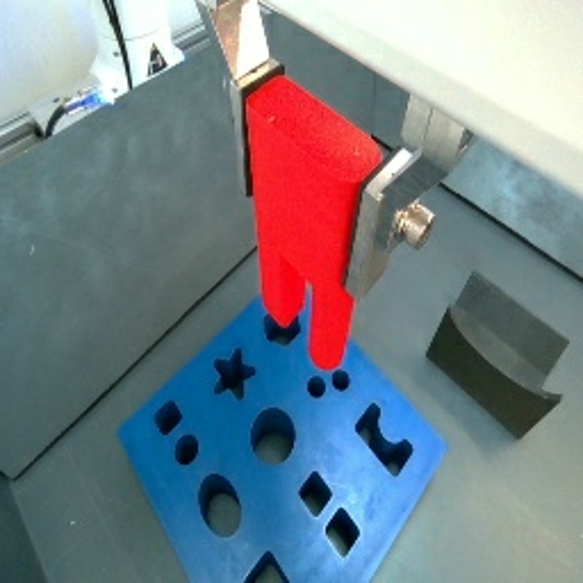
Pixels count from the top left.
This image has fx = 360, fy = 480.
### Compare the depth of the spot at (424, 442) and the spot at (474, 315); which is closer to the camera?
spot at (424, 442)

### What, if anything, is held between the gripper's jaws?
The gripper is holding a red block with two rounded prongs pointing downward.

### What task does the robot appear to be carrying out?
It seems to be inserting a shaped piece into a matching opening in a board.

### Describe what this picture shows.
A gripper holds a red two-pronged piece above a blue board with variously shaped holes, with a dark curved block lying on the grey surface to the right and part of a white robot in the background.

